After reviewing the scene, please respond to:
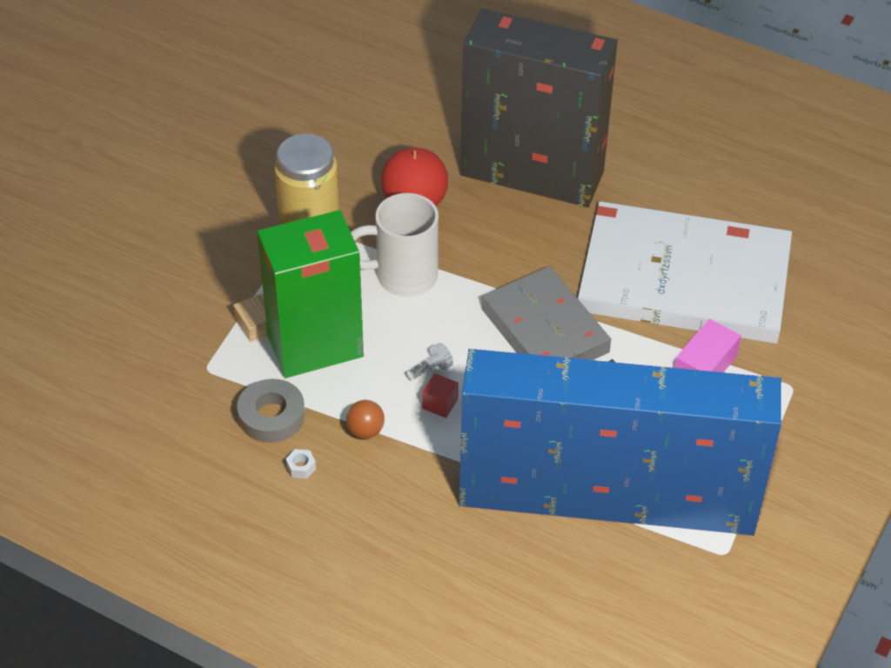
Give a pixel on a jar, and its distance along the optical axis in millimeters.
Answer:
(305, 177), 1947 millimeters

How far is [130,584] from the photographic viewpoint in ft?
5.737

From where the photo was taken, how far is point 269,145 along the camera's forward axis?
7.025 feet

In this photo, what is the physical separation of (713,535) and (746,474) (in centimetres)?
10.1

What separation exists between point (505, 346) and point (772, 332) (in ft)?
0.928

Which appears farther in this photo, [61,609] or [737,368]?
[737,368]

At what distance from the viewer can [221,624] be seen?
1721 millimetres

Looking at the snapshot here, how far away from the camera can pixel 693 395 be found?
65.88 inches

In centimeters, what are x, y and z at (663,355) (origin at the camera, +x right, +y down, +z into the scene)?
(23.1, 2.3, 193.9)

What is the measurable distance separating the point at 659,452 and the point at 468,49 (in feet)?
1.706

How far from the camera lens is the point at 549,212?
2.074 m

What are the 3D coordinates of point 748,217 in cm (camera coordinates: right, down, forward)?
(34.4, -13.2, 207.2)

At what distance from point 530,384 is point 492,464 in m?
0.111

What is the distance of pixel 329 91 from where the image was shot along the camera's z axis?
2.203m

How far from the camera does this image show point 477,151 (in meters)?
2.073

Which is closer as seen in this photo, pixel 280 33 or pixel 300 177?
pixel 300 177

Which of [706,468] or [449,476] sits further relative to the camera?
[449,476]

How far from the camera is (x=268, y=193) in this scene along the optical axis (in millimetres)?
2090

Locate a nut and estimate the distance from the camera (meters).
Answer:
(300,457), 1.840 meters
